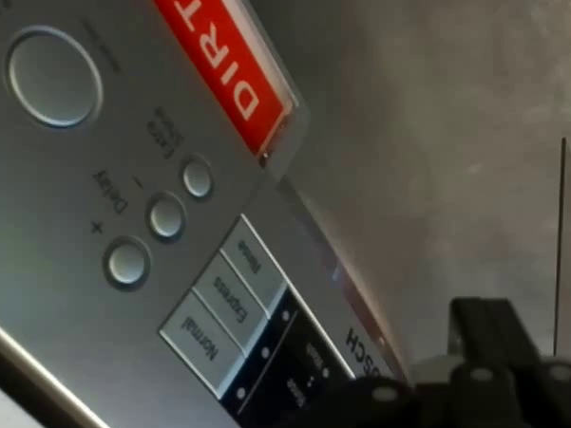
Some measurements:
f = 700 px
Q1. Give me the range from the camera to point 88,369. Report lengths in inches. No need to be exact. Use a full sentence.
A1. Point 88,369 has a depth from the camera of 6 inches.

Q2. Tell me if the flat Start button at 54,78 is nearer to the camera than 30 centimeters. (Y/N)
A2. Y

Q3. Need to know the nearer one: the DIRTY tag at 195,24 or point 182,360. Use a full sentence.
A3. In this photo, of the DIRTY tag at 195,24 and point 182,360, the one closer to the camera is point 182,360.

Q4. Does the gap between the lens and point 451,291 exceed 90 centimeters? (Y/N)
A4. Y

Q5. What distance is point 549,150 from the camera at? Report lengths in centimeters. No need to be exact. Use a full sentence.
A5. Along the camera's viewing axis, point 549,150 is 90 centimeters out.

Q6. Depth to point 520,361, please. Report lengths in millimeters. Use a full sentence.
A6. Along the camera's viewing axis, point 520,361 is 130 millimeters out.

